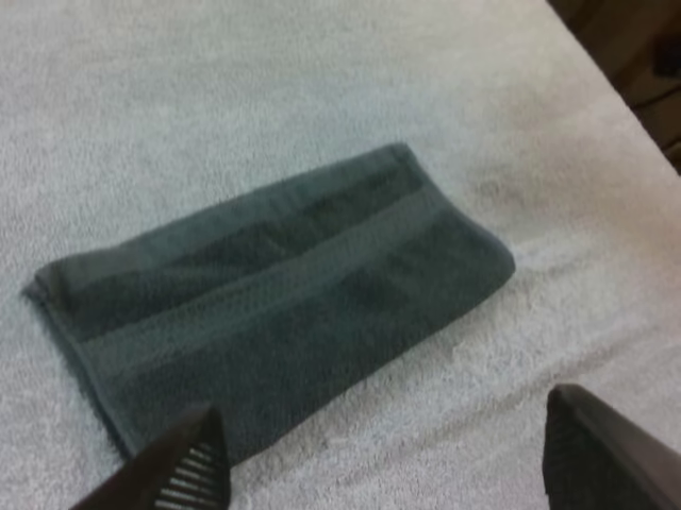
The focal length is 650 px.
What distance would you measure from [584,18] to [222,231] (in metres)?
1.071

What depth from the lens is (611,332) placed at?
0.481 metres

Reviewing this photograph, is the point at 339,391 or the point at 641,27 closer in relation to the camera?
the point at 339,391

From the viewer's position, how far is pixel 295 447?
0.342 meters

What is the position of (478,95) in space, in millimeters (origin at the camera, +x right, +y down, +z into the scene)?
(106, -148, 559)

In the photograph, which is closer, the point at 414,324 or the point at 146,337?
the point at 146,337

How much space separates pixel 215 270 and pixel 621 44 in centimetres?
103.9

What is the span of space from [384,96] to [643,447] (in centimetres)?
45.8

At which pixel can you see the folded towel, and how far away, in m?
[277,298], 0.380 m

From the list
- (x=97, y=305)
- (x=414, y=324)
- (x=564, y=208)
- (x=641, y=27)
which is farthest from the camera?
(x=641, y=27)

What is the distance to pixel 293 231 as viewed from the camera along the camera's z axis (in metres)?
0.408

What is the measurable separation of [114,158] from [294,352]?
0.513 ft

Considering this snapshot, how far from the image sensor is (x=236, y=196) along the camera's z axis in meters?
0.407

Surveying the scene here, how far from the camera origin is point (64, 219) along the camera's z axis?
1.160 feet

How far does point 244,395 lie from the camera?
342 mm

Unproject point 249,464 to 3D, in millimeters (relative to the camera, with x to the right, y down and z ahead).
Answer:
(-53, 100, 328)

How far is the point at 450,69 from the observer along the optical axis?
561 mm

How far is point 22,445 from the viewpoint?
29.2 centimetres
